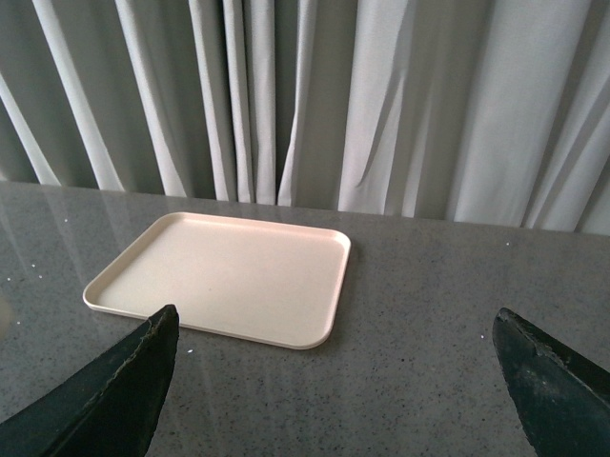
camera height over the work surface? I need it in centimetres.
31.2cm
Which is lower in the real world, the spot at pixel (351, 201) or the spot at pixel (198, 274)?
the spot at pixel (198, 274)
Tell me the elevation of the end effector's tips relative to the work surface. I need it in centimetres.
24.0cm
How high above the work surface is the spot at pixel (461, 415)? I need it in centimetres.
0.0cm
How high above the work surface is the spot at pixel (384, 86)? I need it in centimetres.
21.2cm
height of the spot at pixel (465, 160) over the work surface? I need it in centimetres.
10.4cm
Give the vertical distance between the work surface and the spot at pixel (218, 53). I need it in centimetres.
24.3cm
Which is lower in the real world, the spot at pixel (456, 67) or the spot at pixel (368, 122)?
the spot at pixel (368, 122)
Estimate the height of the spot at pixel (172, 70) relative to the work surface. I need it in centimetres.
21.5cm
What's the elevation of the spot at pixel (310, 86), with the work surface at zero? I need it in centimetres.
20.1cm
